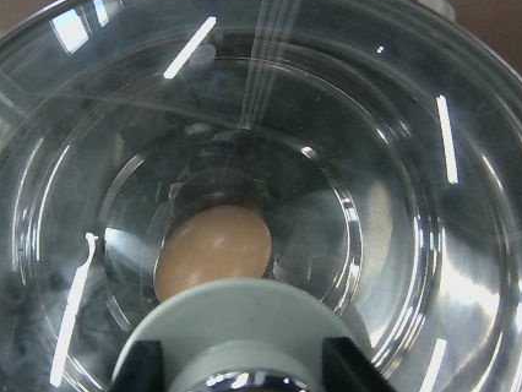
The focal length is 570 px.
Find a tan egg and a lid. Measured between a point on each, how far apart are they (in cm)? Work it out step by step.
Tan egg: at (223, 243), depth ~ 26.0 cm
Lid: at (297, 97), depth ~ 23.3 cm
Gap in the image plane ~ 7.1 cm
Depth gap = 26.0 - 23.3 = 2.7 cm
Distance = sqrt(gap in the image plane**2 + depth gap**2) = sqrt(7.1**2 + 2.7**2) = 7.6 cm
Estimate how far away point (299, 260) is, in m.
0.276
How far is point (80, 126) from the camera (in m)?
0.219
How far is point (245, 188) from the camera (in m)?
0.268
